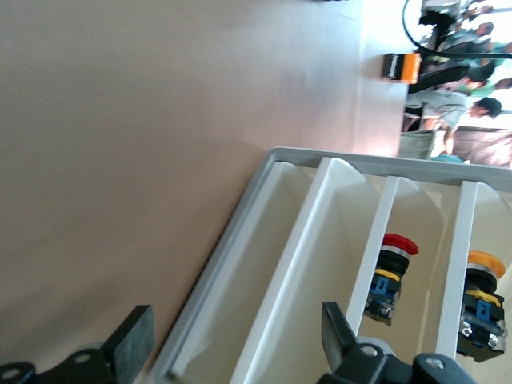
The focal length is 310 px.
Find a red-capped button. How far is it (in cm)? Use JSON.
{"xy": [392, 239], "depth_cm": 29.0}
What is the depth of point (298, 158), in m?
0.36
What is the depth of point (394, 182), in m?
0.31
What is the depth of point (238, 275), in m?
0.32
